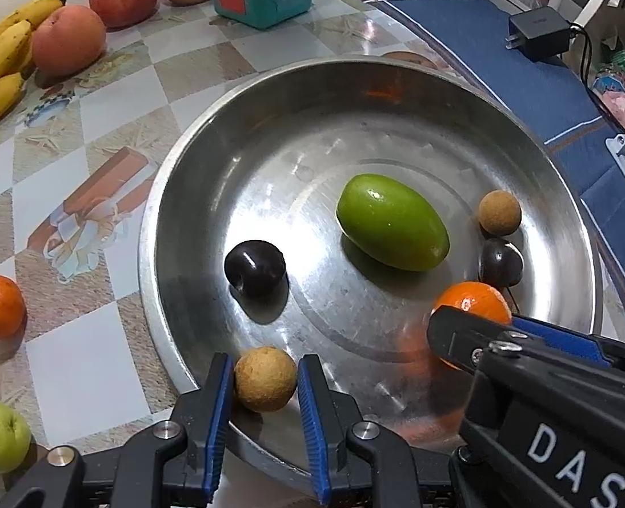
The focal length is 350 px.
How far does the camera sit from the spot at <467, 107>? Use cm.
19 centimetres
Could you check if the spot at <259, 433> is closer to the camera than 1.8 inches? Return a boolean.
false
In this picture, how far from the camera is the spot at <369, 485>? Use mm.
63 millimetres
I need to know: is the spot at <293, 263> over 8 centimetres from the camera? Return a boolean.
true
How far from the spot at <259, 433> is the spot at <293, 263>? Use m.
0.08 metres
